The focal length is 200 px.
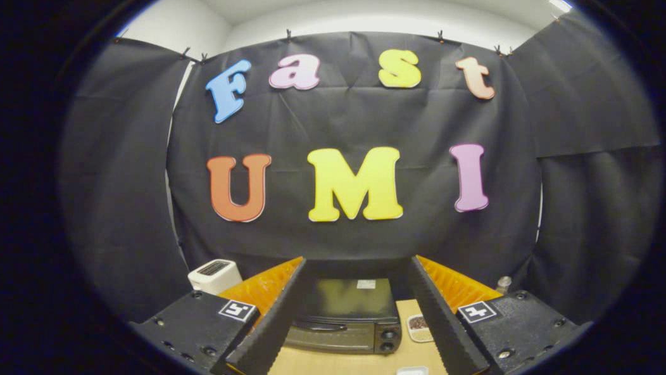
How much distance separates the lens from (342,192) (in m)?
0.76

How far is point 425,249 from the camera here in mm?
686

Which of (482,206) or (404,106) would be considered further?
(404,106)

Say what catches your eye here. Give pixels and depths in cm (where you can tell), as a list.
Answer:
- table (326,374)
- toaster oven (343,318): 34.6 cm
- small dish (420,326): 43.6 cm

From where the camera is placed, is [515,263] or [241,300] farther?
[515,263]

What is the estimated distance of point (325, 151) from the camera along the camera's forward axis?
0.78 metres

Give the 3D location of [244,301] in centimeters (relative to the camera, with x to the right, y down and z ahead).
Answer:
(-5.0, 6.9, 8.4)

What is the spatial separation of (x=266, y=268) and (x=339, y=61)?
3.537ft

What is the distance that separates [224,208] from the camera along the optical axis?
31.36 inches

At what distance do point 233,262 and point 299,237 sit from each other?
1.045 feet

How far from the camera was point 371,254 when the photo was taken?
0.72 m

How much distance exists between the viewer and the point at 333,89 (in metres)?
0.77

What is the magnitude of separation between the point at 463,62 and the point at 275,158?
1038 mm

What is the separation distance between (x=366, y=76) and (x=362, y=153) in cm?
40.1

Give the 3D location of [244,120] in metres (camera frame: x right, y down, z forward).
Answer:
(-0.413, -0.338, 0.810)

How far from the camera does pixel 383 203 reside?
0.73 meters

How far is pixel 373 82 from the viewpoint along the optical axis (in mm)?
742
